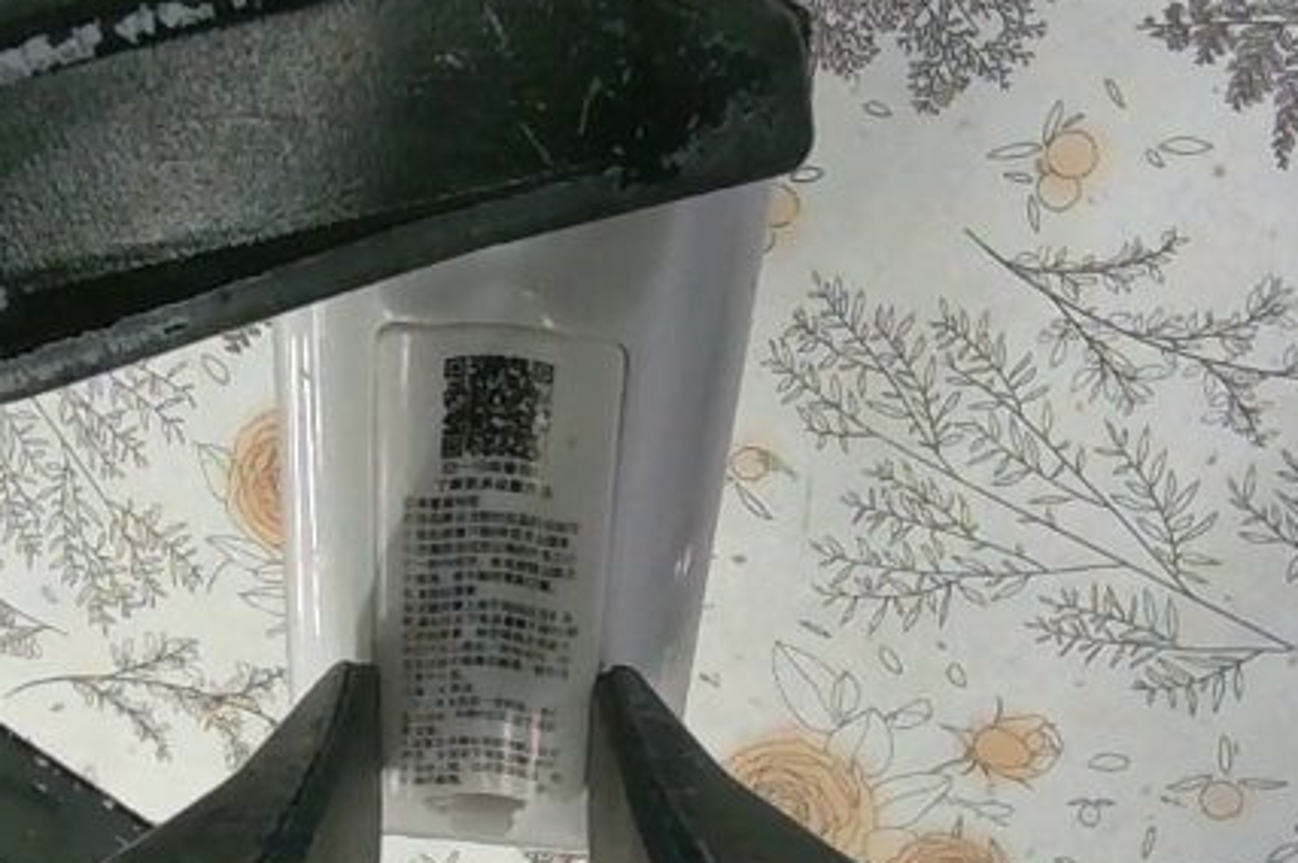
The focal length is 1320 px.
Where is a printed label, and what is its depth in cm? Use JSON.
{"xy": [503, 399], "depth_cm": 12.9}
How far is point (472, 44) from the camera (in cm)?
10.1
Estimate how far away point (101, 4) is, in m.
0.099
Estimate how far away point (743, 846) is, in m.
0.090
